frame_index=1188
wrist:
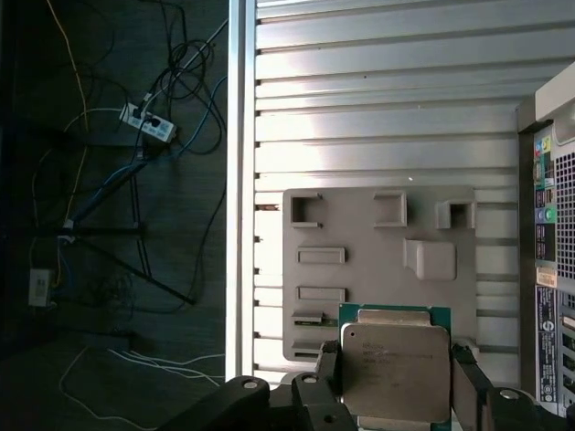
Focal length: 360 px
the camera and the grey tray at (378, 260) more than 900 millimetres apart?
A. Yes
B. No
B
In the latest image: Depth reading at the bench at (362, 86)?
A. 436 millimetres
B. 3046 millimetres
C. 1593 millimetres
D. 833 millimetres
A
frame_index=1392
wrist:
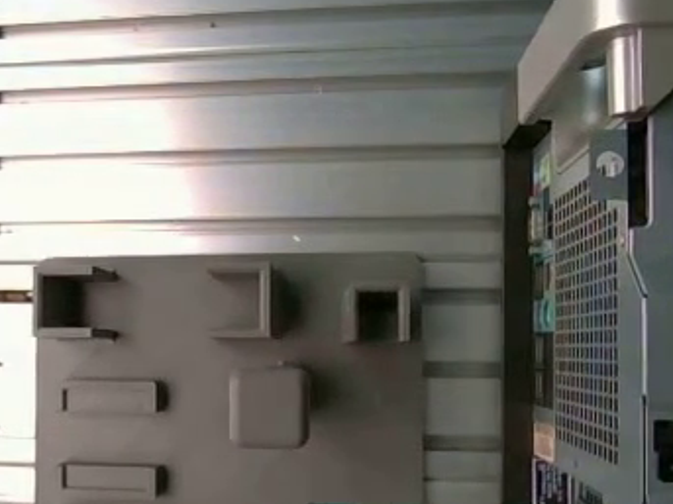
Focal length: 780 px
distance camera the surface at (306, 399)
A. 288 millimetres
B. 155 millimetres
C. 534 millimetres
A
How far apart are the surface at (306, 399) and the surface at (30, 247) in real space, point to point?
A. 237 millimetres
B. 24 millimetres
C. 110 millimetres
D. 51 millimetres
A
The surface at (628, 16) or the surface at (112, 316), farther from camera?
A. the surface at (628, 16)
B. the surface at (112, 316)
B
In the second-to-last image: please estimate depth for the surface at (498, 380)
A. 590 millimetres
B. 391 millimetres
B
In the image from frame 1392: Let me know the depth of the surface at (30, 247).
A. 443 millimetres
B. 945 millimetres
A
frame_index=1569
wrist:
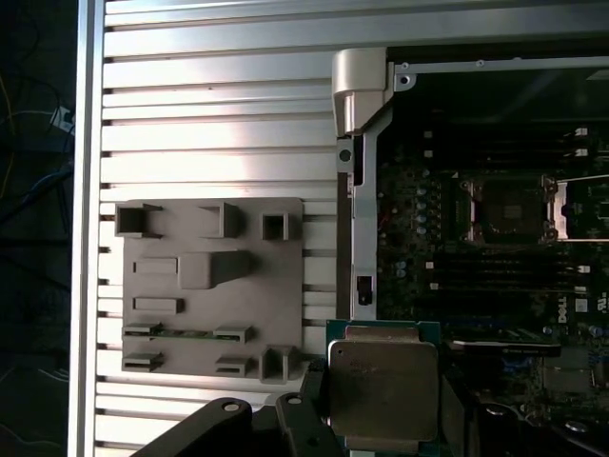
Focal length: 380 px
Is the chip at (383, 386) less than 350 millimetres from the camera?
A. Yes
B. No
A
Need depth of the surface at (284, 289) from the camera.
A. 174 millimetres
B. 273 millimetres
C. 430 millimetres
C
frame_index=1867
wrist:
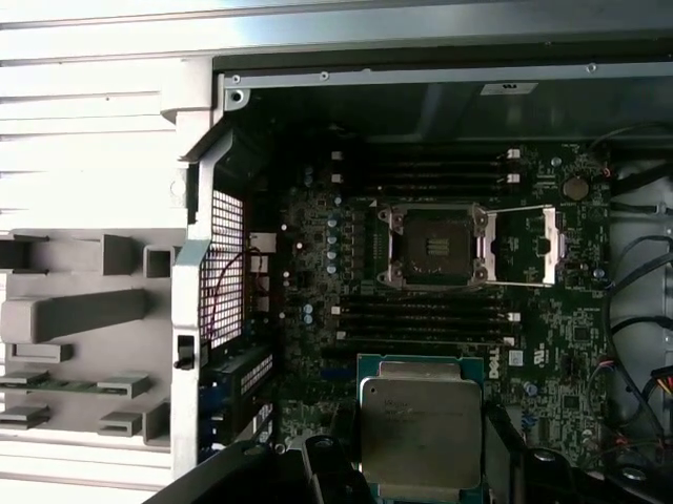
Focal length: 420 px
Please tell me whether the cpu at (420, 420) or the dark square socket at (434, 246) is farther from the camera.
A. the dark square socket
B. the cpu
A
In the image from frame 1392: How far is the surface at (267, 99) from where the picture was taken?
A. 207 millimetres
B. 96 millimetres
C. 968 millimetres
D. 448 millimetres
D
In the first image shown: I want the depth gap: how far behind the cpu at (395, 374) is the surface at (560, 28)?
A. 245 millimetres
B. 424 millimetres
A
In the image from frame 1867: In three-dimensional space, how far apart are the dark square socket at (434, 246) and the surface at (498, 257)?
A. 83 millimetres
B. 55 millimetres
B
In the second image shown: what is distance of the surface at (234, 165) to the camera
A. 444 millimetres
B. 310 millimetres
A
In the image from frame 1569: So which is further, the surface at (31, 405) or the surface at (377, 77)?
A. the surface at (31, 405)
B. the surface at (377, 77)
A
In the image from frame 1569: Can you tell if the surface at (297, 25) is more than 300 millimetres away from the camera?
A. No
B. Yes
B
